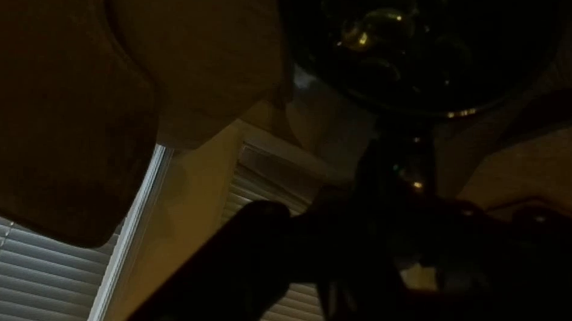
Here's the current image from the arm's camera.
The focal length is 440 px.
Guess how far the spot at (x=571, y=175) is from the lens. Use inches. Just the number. 32.7
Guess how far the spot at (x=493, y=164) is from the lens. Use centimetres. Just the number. 84.5
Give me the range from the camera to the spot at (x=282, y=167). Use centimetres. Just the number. 121.0
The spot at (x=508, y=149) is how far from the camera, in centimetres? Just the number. 78.9
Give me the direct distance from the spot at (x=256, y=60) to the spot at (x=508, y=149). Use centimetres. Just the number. 53.4
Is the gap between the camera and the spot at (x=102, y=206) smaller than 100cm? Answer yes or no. Yes.
